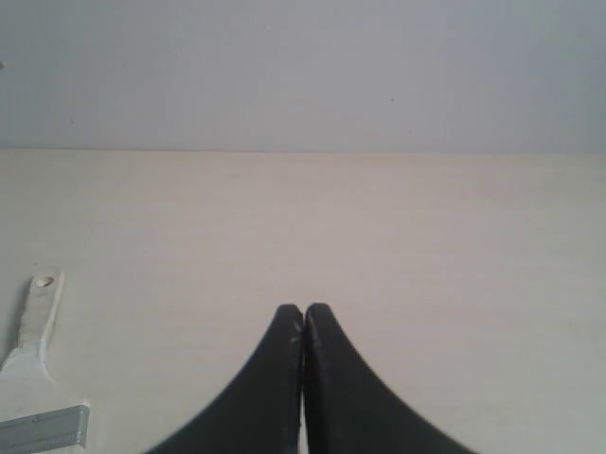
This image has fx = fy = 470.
Q1. Camera distance of point 495,203? Reply in plain English.
A1. It's about 0.56 m away.

Q2. Does the camera see point 546,152 at a greater distance than point 63,309? (Y/N)
A2. Y

Q3. In terms of distance from the camera, does point 351,317 exceed point 367,103? (Y/N)
A3. N

Q4. How far does the camera sit from point 483,112? Reply in plain English.
A4. 0.63 m from the camera.

Q5. If I'm looking through this camera, how far away is point 303,23? Reply in plain English.
A5. Looks like 0.58 m.

Q6. distance point 351,317 and point 546,152
Reply in plain English.
A6. Somewhere around 0.43 m.

Q7. In three-dimensional space, how far apart are point 367,103 and point 63,309? Reply in plain English.
A7. Close to 0.44 m.

Q8. Estimate the true distance between point 495,203 and point 303,23. Reply in plain English.
A8. About 0.32 m apart.

